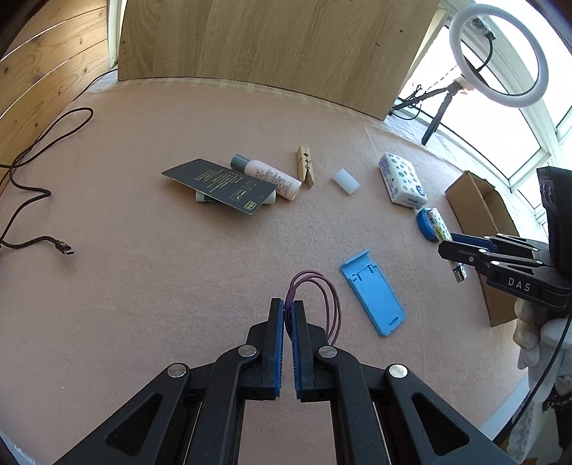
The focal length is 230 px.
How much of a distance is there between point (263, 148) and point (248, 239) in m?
0.123

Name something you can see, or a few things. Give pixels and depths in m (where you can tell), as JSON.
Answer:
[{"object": "purple hair tie", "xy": [332, 300]}, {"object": "cable", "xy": [33, 148]}, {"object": "lighter", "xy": [439, 223], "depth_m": 0.193}]

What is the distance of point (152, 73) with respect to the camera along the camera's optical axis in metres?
0.293

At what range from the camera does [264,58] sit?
0.312m

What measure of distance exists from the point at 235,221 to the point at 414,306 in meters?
0.195

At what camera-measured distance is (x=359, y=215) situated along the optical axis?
0.238 m

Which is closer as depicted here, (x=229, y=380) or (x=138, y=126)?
(x=229, y=380)

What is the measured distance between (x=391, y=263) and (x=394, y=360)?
0.327 feet

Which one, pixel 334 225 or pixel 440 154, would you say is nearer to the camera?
pixel 334 225

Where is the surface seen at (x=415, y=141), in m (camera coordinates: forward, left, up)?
(0.420, -0.286, 0.205)

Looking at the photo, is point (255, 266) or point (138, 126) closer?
point (255, 266)

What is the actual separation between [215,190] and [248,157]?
7.5 centimetres

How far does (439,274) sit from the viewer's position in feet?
0.763

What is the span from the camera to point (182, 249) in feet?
0.547

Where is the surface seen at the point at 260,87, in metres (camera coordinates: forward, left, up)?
(0.344, 0.046, 0.257)

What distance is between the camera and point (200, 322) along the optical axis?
14.4 cm

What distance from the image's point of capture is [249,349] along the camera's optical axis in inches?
2.92

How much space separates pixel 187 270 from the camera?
0.160 meters
